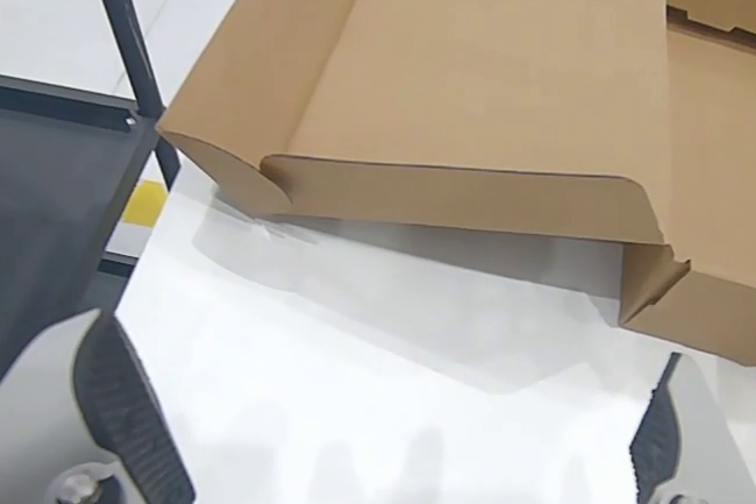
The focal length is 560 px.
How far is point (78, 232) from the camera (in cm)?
49.0
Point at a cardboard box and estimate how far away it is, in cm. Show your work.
Pixel: (447, 41)
Endpoints: (232, 9), (665, 40)
Size in pixels = √((665 - 232)² + (40 - 9)²) = 434 px
Real size ≈ 24.5 cm
Distance from the camera = focal length · real size / size in pixels = 560 · 24.5 / 434 = 31.6 cm
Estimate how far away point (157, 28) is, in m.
1.184
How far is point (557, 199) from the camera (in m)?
0.234
